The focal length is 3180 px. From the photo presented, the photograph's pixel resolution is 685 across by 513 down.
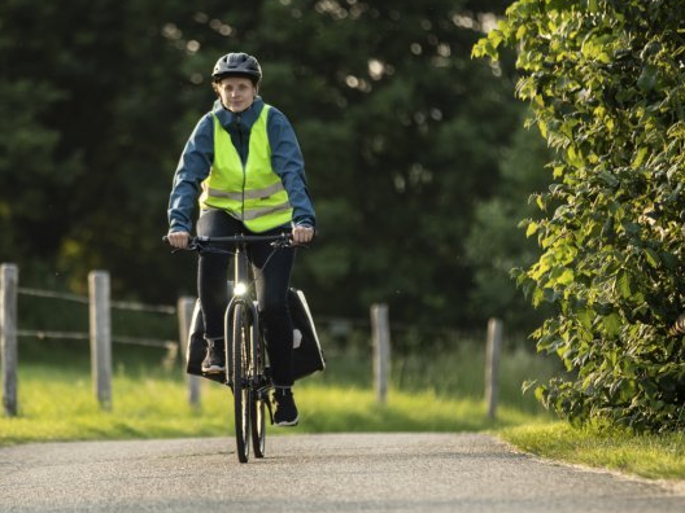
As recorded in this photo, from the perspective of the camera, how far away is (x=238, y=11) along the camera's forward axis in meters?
65.4

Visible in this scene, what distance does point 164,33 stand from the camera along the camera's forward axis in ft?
221

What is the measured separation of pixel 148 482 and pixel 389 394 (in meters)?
29.6

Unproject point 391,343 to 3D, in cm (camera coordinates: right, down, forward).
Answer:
(99, 178, 6472)

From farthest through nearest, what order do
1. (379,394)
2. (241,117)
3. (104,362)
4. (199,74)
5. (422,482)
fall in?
(199,74), (379,394), (104,362), (241,117), (422,482)

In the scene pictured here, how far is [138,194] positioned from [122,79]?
10.9 ft

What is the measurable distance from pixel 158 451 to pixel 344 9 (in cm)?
4513

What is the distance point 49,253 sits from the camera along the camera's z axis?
7143 cm

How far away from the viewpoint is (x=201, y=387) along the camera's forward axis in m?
38.9

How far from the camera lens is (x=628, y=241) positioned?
1839 centimetres

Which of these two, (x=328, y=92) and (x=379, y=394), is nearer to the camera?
(x=379, y=394)

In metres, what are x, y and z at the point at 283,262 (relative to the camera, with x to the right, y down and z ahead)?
(-0.33, 0.03, 17.92)

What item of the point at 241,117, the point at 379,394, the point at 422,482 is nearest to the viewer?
the point at 422,482

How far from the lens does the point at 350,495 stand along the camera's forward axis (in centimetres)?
1393

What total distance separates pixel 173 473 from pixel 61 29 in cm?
5146

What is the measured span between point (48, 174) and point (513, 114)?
31.2 ft

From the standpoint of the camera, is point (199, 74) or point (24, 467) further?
point (199, 74)

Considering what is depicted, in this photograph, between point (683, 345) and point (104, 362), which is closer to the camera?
point (683, 345)

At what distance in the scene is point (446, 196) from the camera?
2604 inches

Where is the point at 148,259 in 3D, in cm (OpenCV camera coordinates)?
(-444, 7, 7273)

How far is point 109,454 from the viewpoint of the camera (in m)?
21.0

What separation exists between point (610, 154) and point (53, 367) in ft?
132

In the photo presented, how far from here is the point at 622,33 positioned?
1909 centimetres
